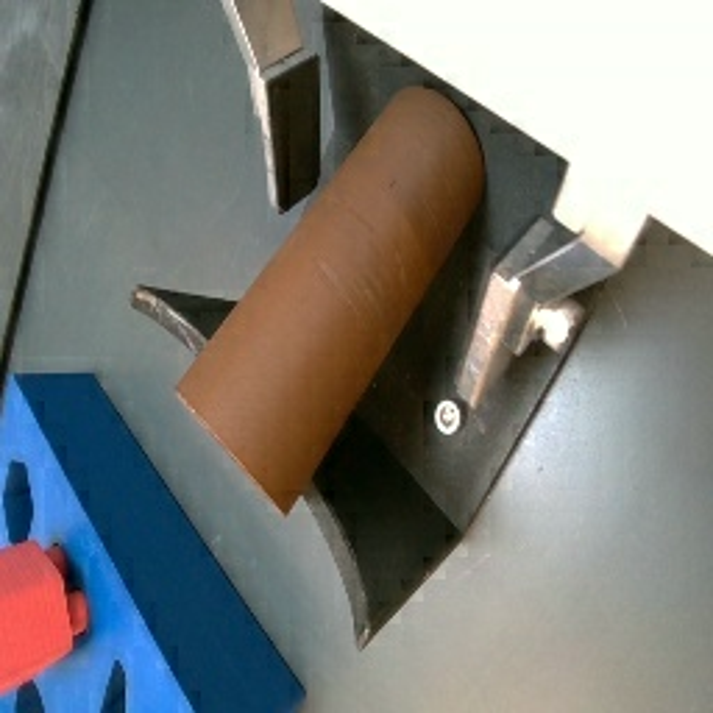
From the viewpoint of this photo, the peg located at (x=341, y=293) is 11 centimeters away.
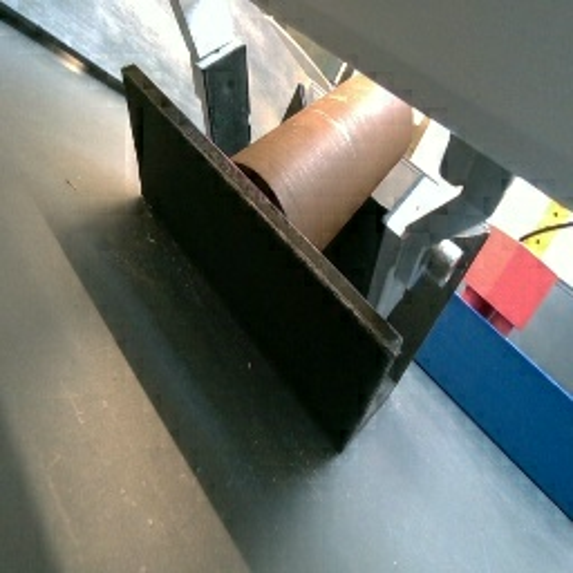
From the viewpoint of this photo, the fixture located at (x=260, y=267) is 10 centimeters away.
